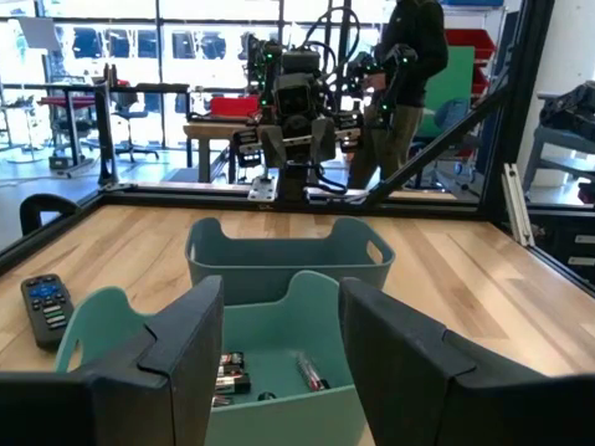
### Would you say the black remote is less than 0.2 meters from the gripper's fingertips? (yes/no)
No.

### Would you say the dark battery at pixel column 232, row 384 is less than 0.5 meters from the gripper's fingertips? (yes/no)
Yes.

